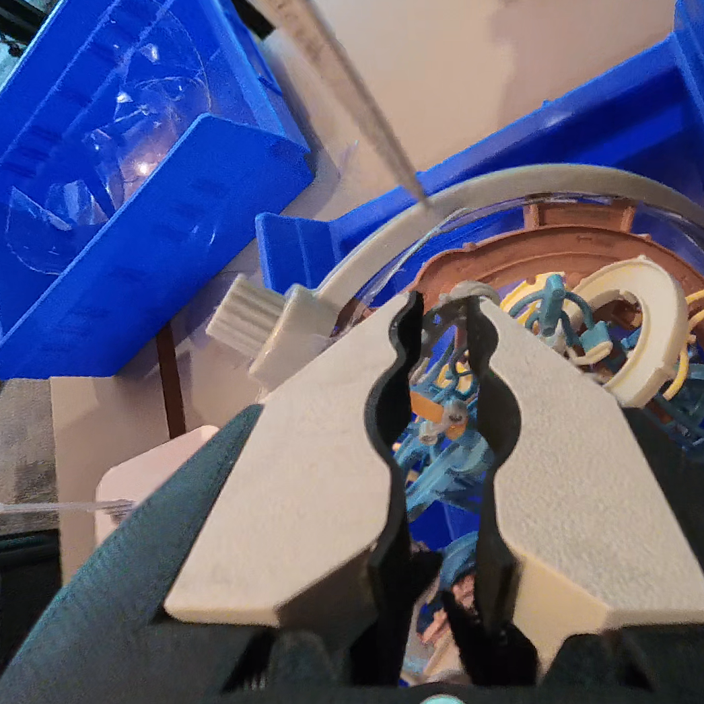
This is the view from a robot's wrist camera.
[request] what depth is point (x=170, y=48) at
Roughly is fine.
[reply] 49 centimeters
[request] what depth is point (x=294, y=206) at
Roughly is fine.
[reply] 42 centimeters
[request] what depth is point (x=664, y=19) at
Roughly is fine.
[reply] 27 centimeters
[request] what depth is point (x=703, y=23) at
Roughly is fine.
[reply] 17 centimeters
